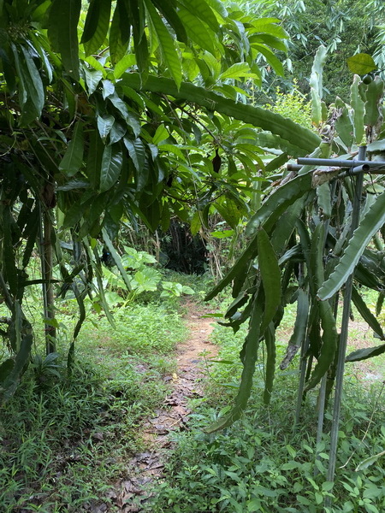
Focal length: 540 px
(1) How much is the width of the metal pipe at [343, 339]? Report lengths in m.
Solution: 0.03 metres
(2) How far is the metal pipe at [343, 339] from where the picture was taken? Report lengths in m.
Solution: 2.44 metres
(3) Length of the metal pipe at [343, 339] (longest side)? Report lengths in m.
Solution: 1.65 metres
